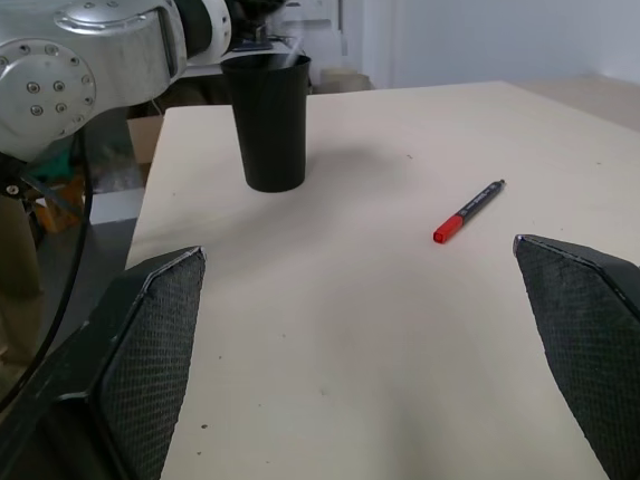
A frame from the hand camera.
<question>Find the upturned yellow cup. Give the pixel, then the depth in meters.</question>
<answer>I don't see any upturned yellow cup in this image.</answer>
<question>Give a pixel on the black cup, and its distance along the optical axis in meters.</question>
<answer><269, 120>, 0.37 m</answer>
<question>Distance of pixel <324, 395> relative to pixel <594, 252>? Round it. Reply in plain English.</question>
<answer>Around 0.16 m.</answer>
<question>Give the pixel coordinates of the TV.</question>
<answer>There isn't a TV in this view.</answer>
<question>Pick the nearer of pixel <235, 284> and pixel <177, 409>. Reply in plain English.</question>
<answer>Pixel <177, 409>, by the look of it.</answer>
